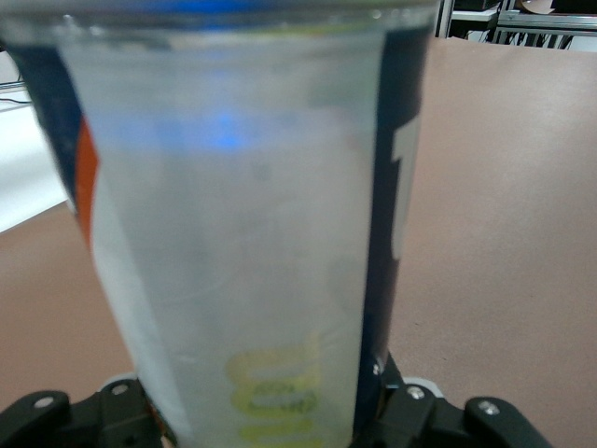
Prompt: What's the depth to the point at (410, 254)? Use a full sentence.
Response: The estimated depth of the point at (410, 254) from the camera is 32.0 centimetres.

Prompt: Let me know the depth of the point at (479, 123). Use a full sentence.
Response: The depth of the point at (479, 123) is 54.7 centimetres.

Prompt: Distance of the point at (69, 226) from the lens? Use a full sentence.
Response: From where the picture was taken, the point at (69, 226) is about 37.3 centimetres away.

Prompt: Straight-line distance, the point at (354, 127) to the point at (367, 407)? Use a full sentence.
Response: Measured in 3D, the distance from the point at (354, 127) to the point at (367, 407) is 8.0 centimetres.

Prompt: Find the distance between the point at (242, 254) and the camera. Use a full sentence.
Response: The estimated depth of the point at (242, 254) from the camera is 7.0 centimetres.

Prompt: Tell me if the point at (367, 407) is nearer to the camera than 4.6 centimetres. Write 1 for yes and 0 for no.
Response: 0

